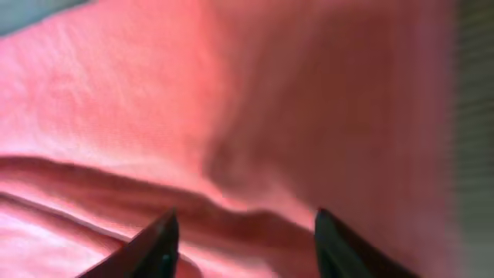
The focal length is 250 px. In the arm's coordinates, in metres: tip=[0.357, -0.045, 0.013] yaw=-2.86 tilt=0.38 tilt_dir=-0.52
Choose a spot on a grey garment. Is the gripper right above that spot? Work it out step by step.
Grey garment: pixel (481, 205)
Going straight down, the gripper lands at: (257, 205)
Error right in the image ≈ 0.084 m
Error up in the image ≈ 0.011 m
Image right, in the arm's axes = (cos(yaw), sin(yaw)) = (cos(-2.86), sin(-2.86)) = (-0.961, -0.278)
Image up, in the arm's axes = (-sin(yaw), cos(yaw)) = (0.278, -0.961)
Move = error right × image right + error up × image up = 0.084 × (-0.961, -0.278) + 0.011 × (0.278, -0.961) = (-0.078, -0.034) m
Goal = tip + move = (0.357, -0.045) + (-0.078, -0.034) = (0.279, -0.079) m
Distance to move = √((-0.078)² + (-0.034)²) = 0.085 m
Lined up (within 0.02 m)? 0.085 ≥ 0.02, so no
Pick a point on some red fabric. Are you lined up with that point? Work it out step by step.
Red fabric: pixel (258, 105)
Going straight down, the gripper lands at: (257, 205)
Error right in the image ≈ 0.001 m
Error up in the image ≈ 0.047 m
Image right, in the arm's axes = (cos(yaw), sin(yaw)) = (cos(-2.86), sin(-2.86)) = (-0.961, -0.278)
Image up, in the arm's axes = (-sin(yaw), cos(yaw)) = (0.278, -0.961)
Move = error right × image right + error up × image up = 0.001 × (-0.961, -0.278) + 0.047 × (0.278, -0.961) = (0.012, -0.045) m
Goal = tip + move = (0.357, -0.045) + (0.012, -0.045) = (0.369, -0.090) m
Distance to move = √(0.012² + (-0.045)²) = 0.047 m
Lined up (within 0.02 m)? 0.047 ≥ 0.02, so no
